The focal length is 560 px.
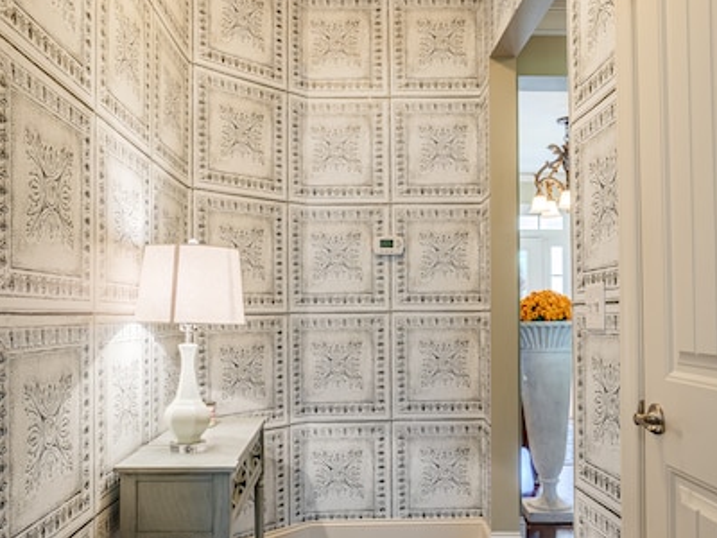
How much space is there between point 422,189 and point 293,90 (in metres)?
0.83

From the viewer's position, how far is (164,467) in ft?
5.35

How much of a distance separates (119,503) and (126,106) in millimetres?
1232

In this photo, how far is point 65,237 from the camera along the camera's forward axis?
1377mm

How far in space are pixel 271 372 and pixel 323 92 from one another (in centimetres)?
146

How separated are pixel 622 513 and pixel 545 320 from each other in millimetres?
2096

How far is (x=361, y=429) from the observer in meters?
2.86

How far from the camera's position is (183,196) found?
8.15ft

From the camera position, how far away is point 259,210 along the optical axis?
2.77m

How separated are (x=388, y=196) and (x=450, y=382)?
102cm

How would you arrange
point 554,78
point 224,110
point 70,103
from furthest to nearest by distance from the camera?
point 554,78 → point 224,110 → point 70,103

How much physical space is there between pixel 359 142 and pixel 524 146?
12.1ft

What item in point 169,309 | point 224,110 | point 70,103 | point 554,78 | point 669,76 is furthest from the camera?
point 554,78

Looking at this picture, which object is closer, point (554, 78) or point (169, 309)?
point (169, 309)

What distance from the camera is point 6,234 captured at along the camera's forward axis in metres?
1.12

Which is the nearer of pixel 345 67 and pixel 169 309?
pixel 169 309

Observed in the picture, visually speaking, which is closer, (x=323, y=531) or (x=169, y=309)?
(x=169, y=309)

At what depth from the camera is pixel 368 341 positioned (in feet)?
9.50

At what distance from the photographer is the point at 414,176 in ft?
9.74

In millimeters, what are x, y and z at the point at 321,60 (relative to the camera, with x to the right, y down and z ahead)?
(-191, -1084, 2998)

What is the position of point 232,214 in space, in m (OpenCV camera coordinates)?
(-0.60, -0.25, 2.67)

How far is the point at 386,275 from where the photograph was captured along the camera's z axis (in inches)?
115

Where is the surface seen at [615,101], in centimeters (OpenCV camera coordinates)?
(64, -41, 142)
